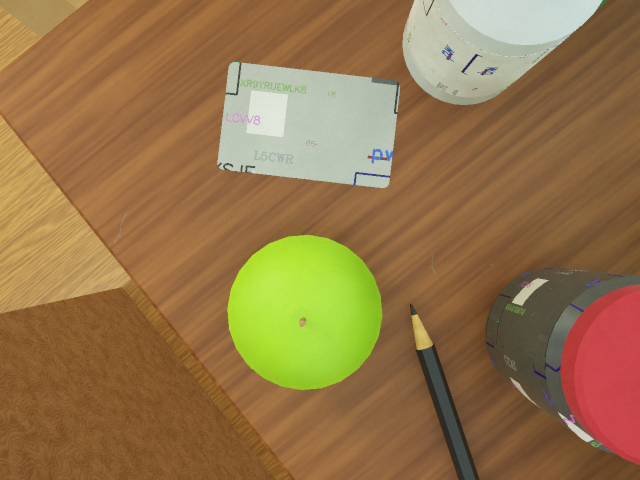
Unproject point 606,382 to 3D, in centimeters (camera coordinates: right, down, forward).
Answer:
(9.3, 4.6, 19.1)

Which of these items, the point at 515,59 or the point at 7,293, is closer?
the point at 515,59

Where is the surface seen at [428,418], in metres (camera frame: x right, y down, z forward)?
(0.054, 0.089, 0.293)

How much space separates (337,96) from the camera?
0.294 m

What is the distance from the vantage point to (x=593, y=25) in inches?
11.60

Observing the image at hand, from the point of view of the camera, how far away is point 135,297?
1165mm

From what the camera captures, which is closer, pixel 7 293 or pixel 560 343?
pixel 560 343

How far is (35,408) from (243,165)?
1.648 ft

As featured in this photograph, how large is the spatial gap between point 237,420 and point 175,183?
954 mm

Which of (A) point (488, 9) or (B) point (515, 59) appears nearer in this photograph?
(A) point (488, 9)

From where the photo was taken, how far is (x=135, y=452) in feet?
2.524

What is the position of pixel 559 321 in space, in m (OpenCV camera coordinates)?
(0.085, 0.029, 0.210)

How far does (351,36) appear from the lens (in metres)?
0.295

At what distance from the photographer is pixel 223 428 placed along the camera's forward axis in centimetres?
110.7

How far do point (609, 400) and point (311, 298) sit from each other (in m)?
0.109

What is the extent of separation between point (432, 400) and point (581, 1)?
0.185 metres

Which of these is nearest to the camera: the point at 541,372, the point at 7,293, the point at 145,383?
the point at 541,372

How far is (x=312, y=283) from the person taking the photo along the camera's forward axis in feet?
0.765

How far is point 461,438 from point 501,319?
64 millimetres

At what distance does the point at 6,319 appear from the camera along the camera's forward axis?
723 millimetres

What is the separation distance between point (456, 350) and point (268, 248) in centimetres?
11.2

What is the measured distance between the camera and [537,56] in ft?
0.734

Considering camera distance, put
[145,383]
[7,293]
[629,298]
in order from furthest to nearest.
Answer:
[7,293] → [145,383] → [629,298]
